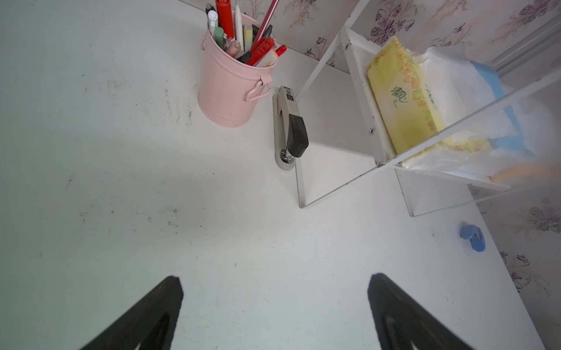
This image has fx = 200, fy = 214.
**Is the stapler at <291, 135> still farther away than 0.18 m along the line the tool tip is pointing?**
Yes

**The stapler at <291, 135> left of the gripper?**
No

